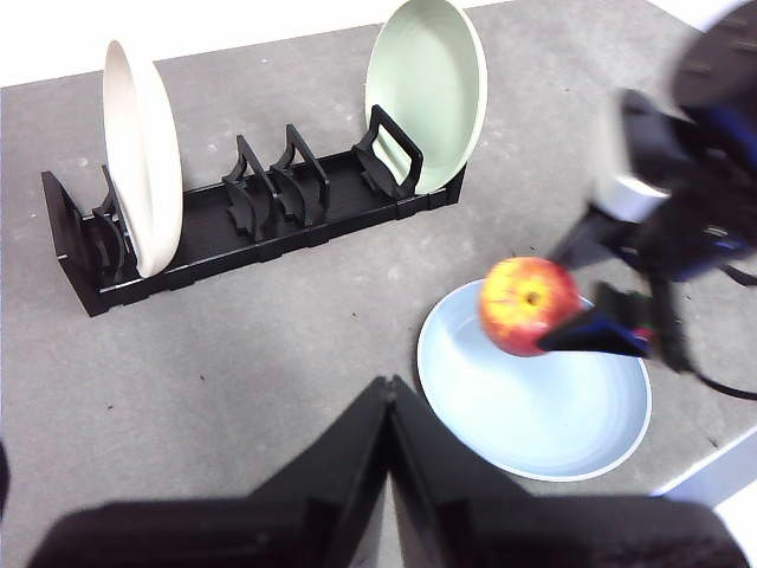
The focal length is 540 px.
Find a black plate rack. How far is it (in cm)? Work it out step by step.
Location: (245, 219)
Endpoints: (246, 142), (269, 259)
Apparent size = sqrt((269 - 246)^2 + (259 - 142)^2) = 119 px
Physical size ≈ 12.1 cm
Distance = focal length * physical size / apparent size = 540 * 12.1 / 119 = 54.9 cm
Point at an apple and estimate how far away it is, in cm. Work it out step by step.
Location: (529, 292)
Endpoints: (491, 340), (556, 265)
Apparent size = sqrt((556 - 491)^2 + (340 - 265)^2) = 99 px
Physical size ≈ 7.1 cm
Distance = focal length * physical size / apparent size = 540 * 7.1 / 99 = 38.7 cm
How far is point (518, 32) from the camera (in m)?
0.902
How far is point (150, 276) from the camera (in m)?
0.491
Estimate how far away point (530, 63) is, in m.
0.840
